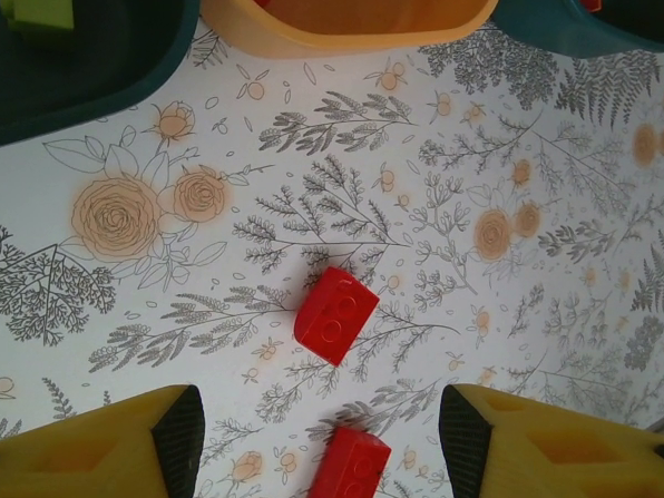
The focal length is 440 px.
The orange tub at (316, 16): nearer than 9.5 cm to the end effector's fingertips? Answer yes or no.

no

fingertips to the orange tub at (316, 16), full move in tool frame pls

left 0.1 cm, up 8.2 cm, forward 20.6 cm

